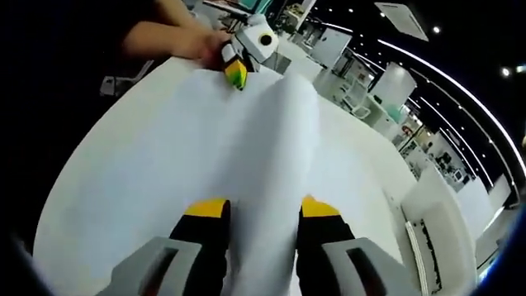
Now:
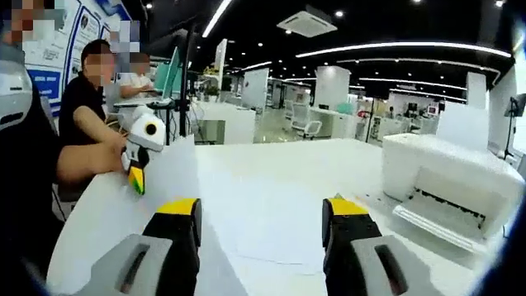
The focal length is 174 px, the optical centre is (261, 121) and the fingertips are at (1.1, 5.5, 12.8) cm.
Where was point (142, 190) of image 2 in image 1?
[242, 85]
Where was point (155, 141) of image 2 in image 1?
[262, 52]
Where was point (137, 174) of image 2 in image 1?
[242, 69]
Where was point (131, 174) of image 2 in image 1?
[234, 66]
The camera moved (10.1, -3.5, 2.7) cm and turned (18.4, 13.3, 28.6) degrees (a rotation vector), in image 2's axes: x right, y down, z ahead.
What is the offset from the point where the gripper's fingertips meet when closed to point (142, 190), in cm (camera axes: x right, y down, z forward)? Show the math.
Match in image 1: (242, 85)
Lens distortion: too large to triangulate
Depth by eye ≈ 21.0 cm
Right of the camera ≈ -18.8 cm
Down from the camera ≈ 10.8 cm
Offset = (right, down, depth) − fingertips = (-18.8, 10.8, 21.0) − (1.1, 5.5, 12.8) = (-19.9, 5.3, 8.2) cm
If I closed now, would that point be between the fingertips? no
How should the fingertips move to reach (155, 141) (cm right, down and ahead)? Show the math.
Match in image 1: (262, 52)
Lens distortion: too large to triangulate
Depth by eye ≈ 28.9 cm
Right of the camera ≈ -20.5 cm
Down from the camera ≈ 3.9 cm
Offset = (right, down, depth) − fingertips = (-20.5, 3.9, 28.9) − (1.1, 5.5, 12.8) = (-21.6, -1.6, 16.1) cm
If I closed now, would that point be between the fingertips? no
